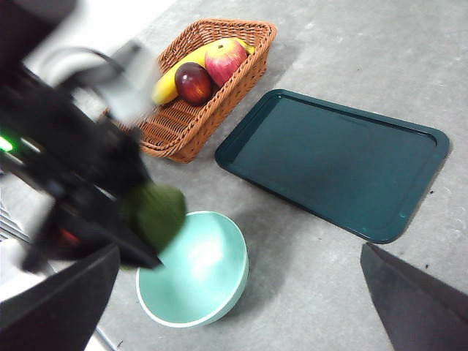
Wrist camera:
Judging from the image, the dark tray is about 27.1 centimeters long.
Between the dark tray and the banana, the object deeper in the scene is the banana.
